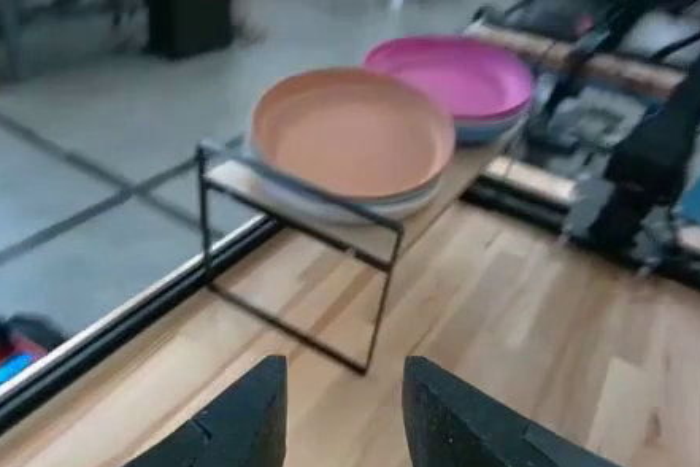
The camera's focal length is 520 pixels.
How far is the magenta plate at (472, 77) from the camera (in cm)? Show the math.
Physical size ~ 19.3 cm
Edges: (378, 46), (527, 102)
Size in the image = sqrt((527 - 378)**2 + (102 - 46)**2) = 159 px
Depth = focal length * physical size / size in the image = 520 * 19.3 / 159 = 63.1 cm
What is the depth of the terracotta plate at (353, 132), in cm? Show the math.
Physical size ~ 18.3 cm
Edges: (267, 92), (439, 170)
Size in the image = sqrt((439 - 267)**2 + (170 - 92)**2) = 189 px
Depth = focal length * physical size / size in the image = 520 * 18.3 / 189 = 50.3 cm
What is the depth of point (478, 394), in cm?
8.5
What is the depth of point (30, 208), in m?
2.075
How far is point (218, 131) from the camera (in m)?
2.770
